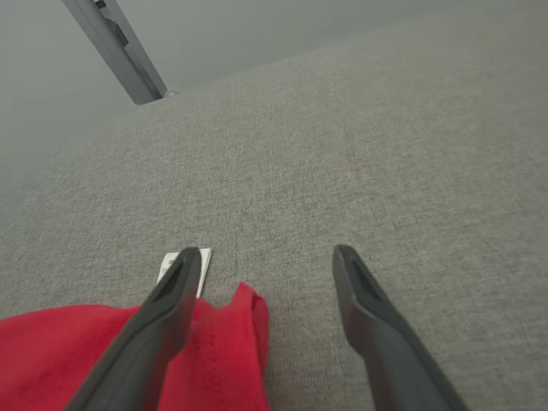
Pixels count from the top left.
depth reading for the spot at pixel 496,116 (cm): 16.9
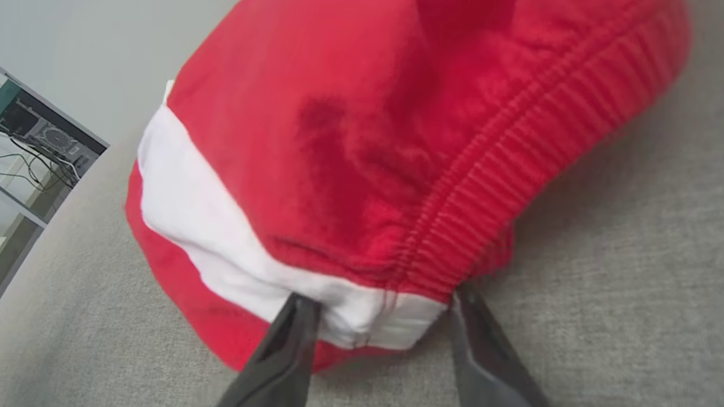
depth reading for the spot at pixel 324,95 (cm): 9.2
